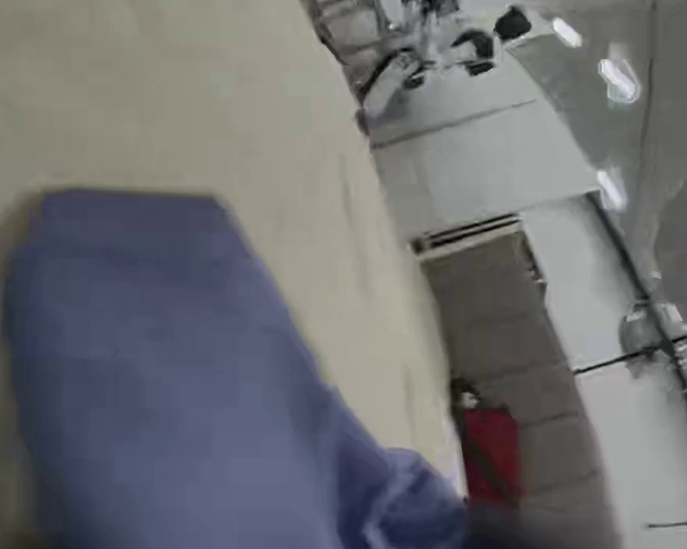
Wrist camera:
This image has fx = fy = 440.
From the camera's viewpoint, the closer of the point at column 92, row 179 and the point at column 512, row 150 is the point at column 92, row 179.
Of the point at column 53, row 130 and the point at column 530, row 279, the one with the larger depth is the point at column 530, row 279.
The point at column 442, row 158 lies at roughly 331 centimeters from the camera.
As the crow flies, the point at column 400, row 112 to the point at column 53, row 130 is 387 centimeters.
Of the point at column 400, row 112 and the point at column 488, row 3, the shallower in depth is the point at column 400, row 112.
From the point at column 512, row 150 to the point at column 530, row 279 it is 219 centimeters.
